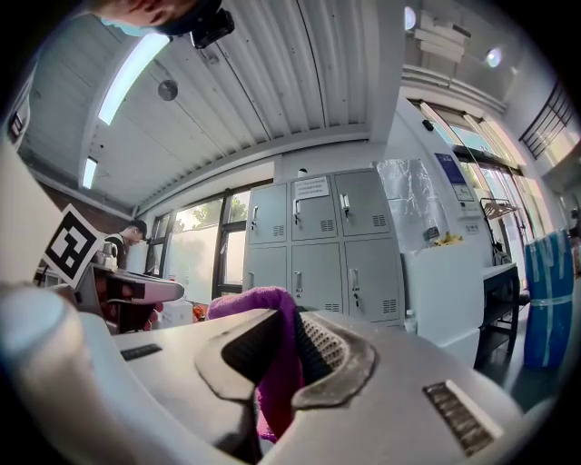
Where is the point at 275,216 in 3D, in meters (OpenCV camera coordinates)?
(-0.091, -0.120, 0.849)

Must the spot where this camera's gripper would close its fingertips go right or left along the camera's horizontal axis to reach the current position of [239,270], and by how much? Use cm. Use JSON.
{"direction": "left", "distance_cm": 63.1}

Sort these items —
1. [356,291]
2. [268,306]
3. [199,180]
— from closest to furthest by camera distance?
1. [268,306]
2. [356,291]
3. [199,180]

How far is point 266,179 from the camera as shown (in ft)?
6.08

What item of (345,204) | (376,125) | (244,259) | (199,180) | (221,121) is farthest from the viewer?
(199,180)

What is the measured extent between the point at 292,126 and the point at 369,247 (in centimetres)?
160.5

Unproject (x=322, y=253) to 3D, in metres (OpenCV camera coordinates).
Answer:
(0.170, 0.094, 0.702)

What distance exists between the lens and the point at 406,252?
584 millimetres

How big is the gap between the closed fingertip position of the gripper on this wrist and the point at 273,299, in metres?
0.008

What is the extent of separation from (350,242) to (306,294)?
0.35 m

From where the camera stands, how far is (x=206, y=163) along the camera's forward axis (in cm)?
178.5

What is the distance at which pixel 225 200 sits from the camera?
196.1 centimetres

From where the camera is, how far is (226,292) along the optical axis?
61.18 inches

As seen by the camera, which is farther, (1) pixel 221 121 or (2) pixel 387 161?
(1) pixel 221 121

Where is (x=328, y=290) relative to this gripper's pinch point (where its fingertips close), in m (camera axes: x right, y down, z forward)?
(0.195, 0.216, 0.536)

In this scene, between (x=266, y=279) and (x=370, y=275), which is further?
(x=266, y=279)

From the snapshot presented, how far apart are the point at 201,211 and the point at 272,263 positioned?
2139mm

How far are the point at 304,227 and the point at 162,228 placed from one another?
358.9 cm

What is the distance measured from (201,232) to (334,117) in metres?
2.48

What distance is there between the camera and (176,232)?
7.493 feet

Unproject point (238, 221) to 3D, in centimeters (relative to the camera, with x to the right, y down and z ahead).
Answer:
(-73.1, -20.8, 186.3)

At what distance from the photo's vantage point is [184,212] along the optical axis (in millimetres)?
2350

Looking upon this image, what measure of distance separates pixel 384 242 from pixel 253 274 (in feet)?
2.44

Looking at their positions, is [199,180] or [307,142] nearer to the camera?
[307,142]

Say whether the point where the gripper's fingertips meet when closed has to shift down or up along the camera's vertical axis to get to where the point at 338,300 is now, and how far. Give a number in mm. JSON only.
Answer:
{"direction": "down", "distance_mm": 260}

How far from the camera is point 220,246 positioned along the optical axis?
5.740ft

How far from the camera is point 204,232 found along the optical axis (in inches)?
79.20
